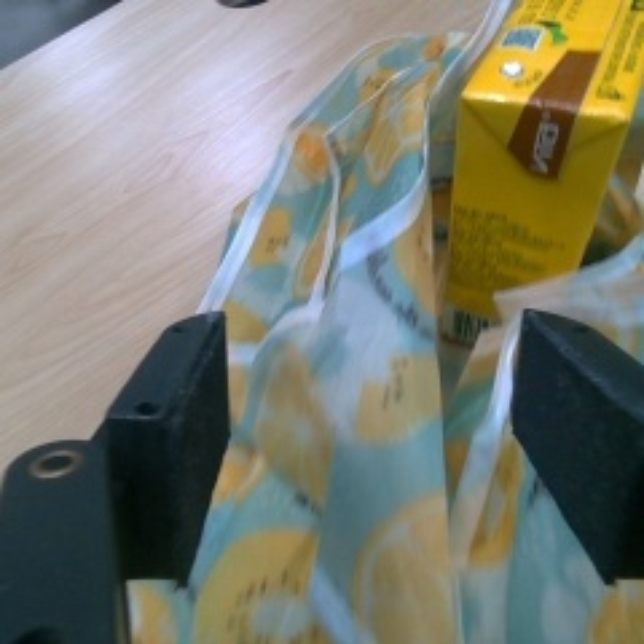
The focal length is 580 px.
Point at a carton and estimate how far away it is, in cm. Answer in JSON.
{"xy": [551, 95], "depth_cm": 14.1}
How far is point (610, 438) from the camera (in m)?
0.075
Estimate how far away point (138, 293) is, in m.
0.267
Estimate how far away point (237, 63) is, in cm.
37.3
